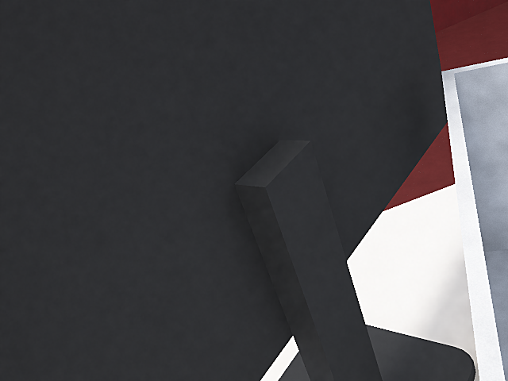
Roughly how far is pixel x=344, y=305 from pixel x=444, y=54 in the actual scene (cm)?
roughly 330.0 cm
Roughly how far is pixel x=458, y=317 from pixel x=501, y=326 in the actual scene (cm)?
roughly 4.3 cm
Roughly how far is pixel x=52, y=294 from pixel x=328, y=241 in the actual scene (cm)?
roughly 20.3 cm
